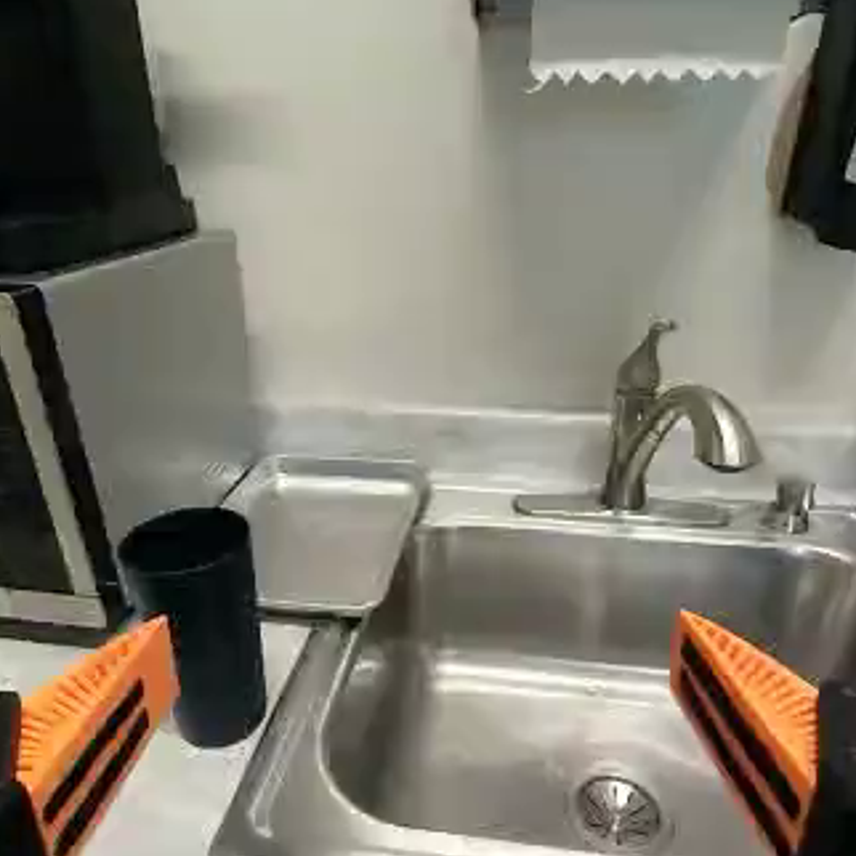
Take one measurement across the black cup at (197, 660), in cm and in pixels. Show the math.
Actual size: about 17.7 cm
Endpoints: (179, 512), (208, 744)
Size in the image = sqrt((208 - 179)^2 + (744 - 512)^2) = 234 px
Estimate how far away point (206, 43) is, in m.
0.702
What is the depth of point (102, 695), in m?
0.141
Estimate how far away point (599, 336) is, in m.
0.790
